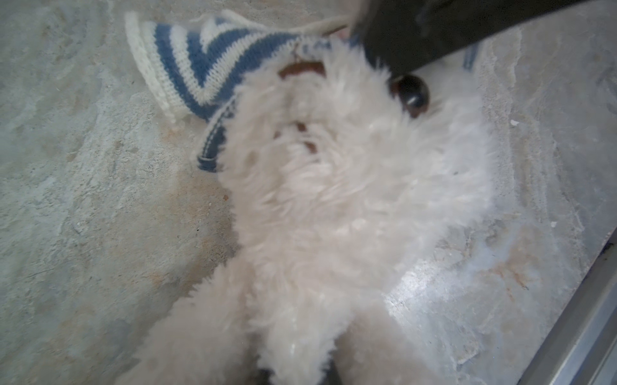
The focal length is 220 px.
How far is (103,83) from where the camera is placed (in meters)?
0.182

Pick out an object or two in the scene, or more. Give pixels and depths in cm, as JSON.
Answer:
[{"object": "bear", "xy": [351, 199], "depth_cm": 6.0}]

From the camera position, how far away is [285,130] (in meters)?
0.059

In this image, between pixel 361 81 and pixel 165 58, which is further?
pixel 165 58

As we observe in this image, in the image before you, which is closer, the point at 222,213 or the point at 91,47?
the point at 222,213

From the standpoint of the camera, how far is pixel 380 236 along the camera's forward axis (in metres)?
0.065

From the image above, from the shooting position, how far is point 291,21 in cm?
20.5

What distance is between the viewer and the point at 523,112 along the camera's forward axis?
0.190 m

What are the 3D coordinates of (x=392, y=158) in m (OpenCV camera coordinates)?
(0.027, -0.012, 0.062)

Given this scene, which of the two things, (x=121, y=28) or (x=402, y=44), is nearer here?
(x=402, y=44)

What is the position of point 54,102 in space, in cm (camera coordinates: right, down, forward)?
(-19.9, -7.9, 17.6)

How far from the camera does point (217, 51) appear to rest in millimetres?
97

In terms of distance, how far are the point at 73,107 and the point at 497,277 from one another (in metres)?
0.349

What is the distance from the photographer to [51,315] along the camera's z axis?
0.454ft

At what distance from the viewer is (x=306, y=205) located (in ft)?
0.198

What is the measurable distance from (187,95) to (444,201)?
0.122 meters

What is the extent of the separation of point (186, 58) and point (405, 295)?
183 millimetres

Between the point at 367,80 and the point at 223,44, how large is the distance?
0.071m
